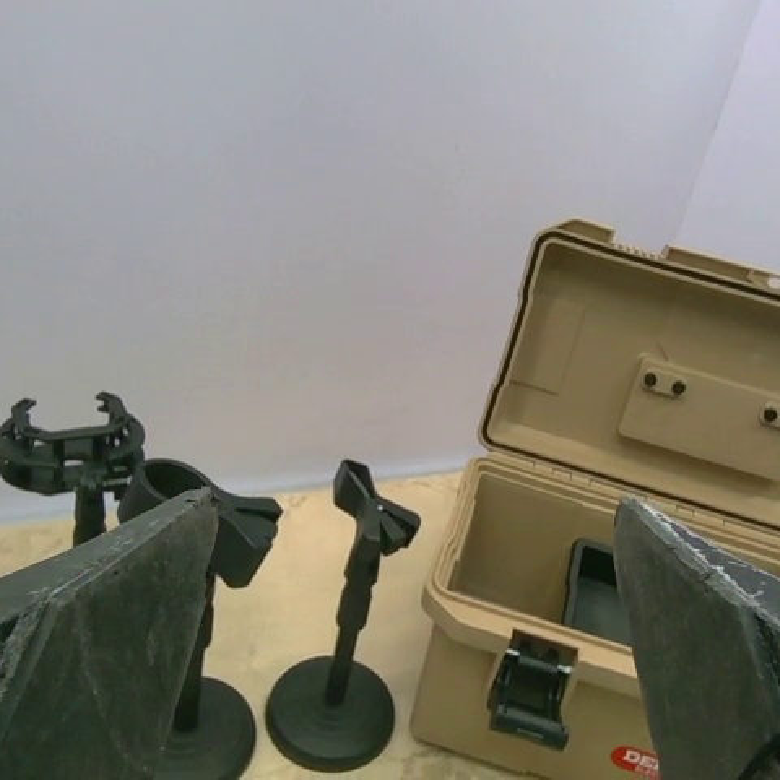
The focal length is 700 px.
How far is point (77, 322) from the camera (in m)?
0.690
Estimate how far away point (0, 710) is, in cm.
7.5
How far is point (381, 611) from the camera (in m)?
0.729
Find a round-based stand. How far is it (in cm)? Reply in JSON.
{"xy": [329, 738], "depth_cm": 56.5}
